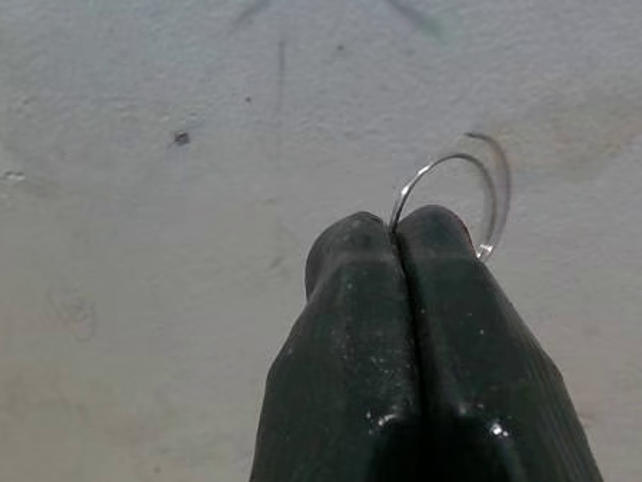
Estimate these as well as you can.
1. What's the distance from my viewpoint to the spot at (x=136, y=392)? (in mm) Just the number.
383
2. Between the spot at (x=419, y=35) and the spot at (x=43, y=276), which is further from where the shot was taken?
spot at (x=43, y=276)
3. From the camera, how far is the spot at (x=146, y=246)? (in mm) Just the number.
326
